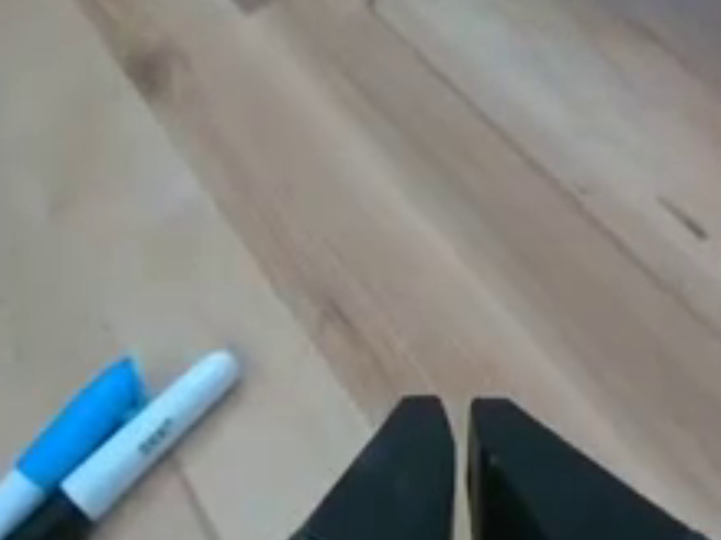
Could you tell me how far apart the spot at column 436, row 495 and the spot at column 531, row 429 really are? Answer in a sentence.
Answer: The straight-line distance between the spot at column 436, row 495 and the spot at column 531, row 429 is 1.8 centimetres.
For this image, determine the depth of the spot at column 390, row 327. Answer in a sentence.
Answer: The depth of the spot at column 390, row 327 is 27.1 centimetres.
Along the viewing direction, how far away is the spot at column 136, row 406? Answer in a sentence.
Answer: The spot at column 136, row 406 appears at a camera distance of 27.1 centimetres.
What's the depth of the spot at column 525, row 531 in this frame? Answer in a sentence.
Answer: In camera coordinates, the spot at column 525, row 531 has a depth of 8.1 centimetres.
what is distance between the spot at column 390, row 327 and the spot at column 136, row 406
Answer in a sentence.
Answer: The distance separating the spot at column 390, row 327 and the spot at column 136, row 406 is roughly 6.7 centimetres.
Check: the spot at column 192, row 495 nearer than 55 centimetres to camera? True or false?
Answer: true
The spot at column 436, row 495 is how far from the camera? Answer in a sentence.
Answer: The distance from the camera to the spot at column 436, row 495 is 8.3 centimetres.
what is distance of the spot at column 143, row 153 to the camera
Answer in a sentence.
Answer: By my estimate, the spot at column 143, row 153 is 32.8 centimetres from the camera.
